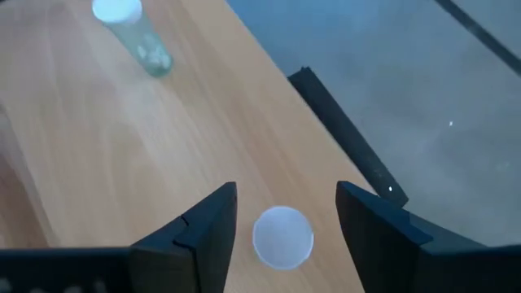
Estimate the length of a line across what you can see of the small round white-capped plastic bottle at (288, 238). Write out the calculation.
True size ≈ 2.6 cm
Opposite edges: (252, 238), (313, 238)
Size in pixels = 313 - 252 = 61 px
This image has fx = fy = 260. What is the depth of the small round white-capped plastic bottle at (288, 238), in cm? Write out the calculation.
Distance from the camera = focal length × true size / size in pixels = 260 × 2.6 / 61 = 11.1 cm
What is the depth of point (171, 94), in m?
0.204
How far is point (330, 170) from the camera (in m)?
0.184
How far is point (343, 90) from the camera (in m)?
1.256
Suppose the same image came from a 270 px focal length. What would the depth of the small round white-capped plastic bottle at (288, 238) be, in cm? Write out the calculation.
Distance from the camera = focal length × true size / size in pixels = 270 × 2.6 / 61 = 11.5 cm
